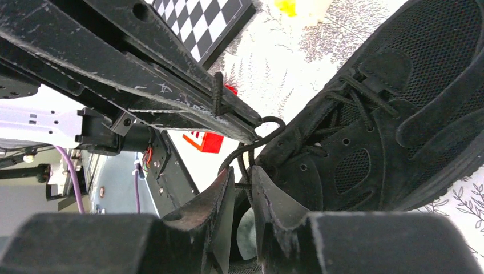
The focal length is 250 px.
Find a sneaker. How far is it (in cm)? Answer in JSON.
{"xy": [380, 142], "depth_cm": 14.5}
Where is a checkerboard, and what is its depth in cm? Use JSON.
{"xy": [205, 22], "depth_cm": 39.9}
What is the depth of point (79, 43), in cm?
10.5
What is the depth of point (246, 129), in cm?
13.2
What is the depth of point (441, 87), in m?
0.133
